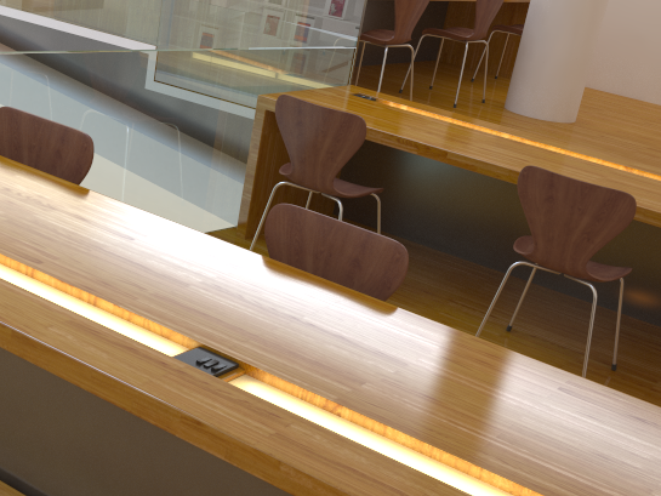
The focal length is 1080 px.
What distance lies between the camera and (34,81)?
3.52 metres

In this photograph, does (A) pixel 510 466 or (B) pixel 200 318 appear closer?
(A) pixel 510 466

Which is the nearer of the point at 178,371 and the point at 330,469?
the point at 330,469

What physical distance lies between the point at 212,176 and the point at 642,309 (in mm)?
1834

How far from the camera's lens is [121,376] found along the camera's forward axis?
1766 millimetres

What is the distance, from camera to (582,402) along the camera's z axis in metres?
2.03

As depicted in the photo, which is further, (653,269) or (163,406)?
(653,269)

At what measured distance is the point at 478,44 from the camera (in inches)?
316

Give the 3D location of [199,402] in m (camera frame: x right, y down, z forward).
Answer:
(-0.21, 0.25, 1.73)

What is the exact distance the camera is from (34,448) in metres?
1.91

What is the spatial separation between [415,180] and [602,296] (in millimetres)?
967

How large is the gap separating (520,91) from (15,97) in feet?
12.2

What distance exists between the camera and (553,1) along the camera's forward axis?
6296 mm

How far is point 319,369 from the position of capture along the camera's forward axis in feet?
6.38

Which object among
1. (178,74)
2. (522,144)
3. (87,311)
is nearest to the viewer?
(87,311)

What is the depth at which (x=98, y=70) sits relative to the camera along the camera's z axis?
12.3 feet

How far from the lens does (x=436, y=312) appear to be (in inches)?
163

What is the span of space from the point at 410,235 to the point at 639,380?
143cm

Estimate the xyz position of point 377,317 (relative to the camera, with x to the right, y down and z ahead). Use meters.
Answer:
(0.10, 0.14, 2.25)

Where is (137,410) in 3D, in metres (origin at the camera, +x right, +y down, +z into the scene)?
(-0.32, 0.27, 1.74)

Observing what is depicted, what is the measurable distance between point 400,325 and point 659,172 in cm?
239

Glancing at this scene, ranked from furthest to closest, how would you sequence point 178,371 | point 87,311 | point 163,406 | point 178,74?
point 178,74 → point 87,311 → point 178,371 → point 163,406

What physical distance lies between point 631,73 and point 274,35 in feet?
12.4
